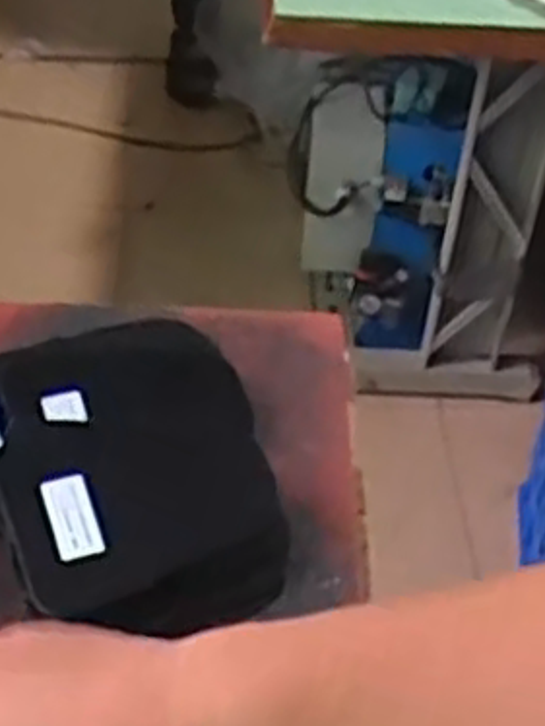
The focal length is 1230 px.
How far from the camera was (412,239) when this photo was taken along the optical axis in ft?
5.803

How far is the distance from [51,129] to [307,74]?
1.616 feet

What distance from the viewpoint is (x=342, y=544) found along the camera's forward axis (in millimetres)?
637

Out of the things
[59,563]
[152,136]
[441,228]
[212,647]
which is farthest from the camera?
[152,136]

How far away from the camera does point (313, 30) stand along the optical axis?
47.84 inches

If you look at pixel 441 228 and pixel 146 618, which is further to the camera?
pixel 441 228

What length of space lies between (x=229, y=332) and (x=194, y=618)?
0.206 m

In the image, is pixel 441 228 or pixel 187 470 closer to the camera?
pixel 187 470

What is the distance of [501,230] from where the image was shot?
1.678m

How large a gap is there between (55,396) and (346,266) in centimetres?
122.5

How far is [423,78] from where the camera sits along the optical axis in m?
1.647

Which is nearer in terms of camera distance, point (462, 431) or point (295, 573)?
point (295, 573)

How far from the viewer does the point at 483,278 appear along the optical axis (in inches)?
68.97

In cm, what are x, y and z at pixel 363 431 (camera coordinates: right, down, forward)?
(14.1, 10.7, 189.5)

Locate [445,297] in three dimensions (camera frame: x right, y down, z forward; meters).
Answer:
(0.249, -0.093, 1.778)

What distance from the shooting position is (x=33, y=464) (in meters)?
0.603

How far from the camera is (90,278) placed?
7.515 ft

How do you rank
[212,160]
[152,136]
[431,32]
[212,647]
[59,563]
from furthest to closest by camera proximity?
1. [152,136]
2. [212,160]
3. [431,32]
4. [59,563]
5. [212,647]

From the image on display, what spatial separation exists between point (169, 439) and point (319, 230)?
1186mm

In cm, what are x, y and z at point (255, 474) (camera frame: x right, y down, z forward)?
(-0.9, 5.7, 62.9)

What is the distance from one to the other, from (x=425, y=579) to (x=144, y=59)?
3.851ft

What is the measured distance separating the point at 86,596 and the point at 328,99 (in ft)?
4.185

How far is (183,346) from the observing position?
2.299ft
